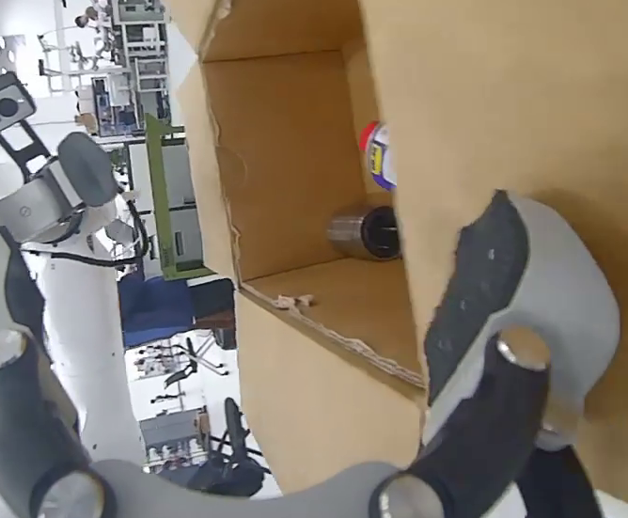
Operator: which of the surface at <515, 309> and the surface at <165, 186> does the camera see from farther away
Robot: surface at <165, 186>
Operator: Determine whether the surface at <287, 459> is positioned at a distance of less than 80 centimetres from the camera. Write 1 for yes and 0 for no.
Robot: 1
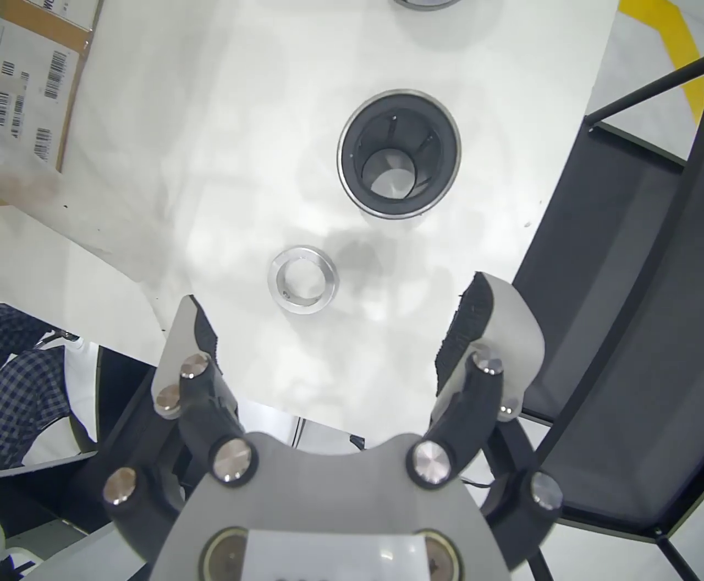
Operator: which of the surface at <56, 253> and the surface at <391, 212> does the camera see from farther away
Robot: surface at <56, 253>
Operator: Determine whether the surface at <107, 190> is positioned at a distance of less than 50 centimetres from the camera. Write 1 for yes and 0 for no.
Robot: 1
